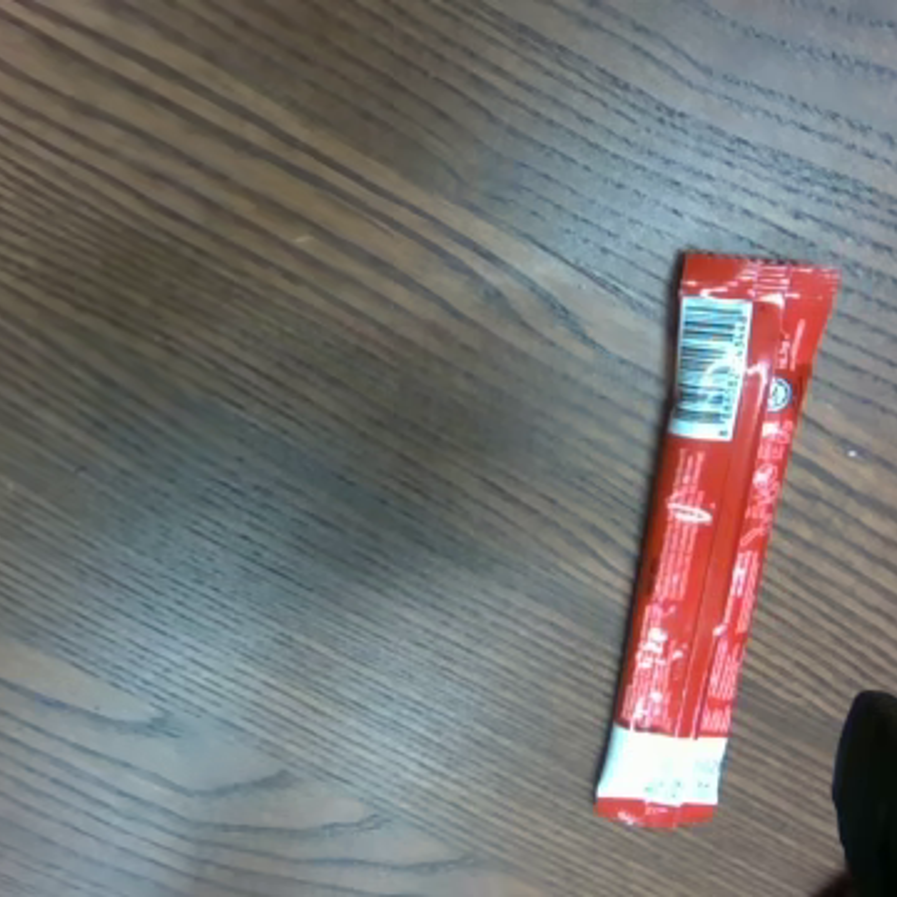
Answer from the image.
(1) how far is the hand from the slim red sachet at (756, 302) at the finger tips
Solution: Looks like 14 centimetres.
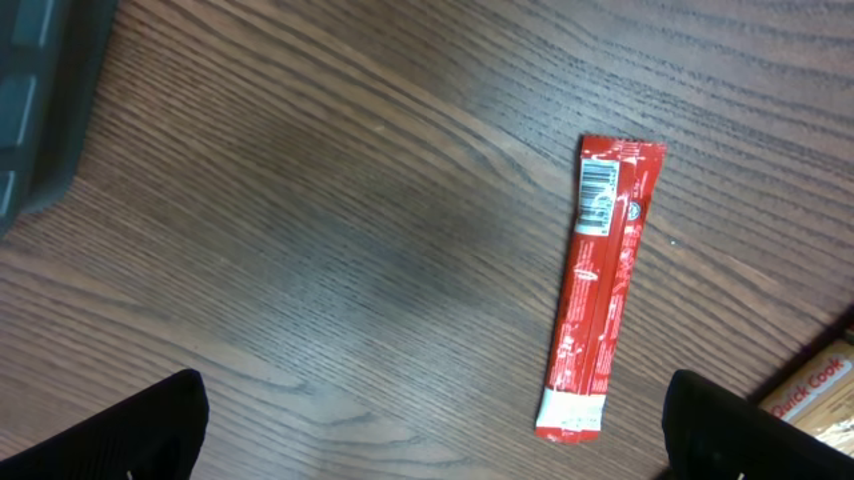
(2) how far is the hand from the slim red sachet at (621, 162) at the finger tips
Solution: Looks like 14 centimetres.
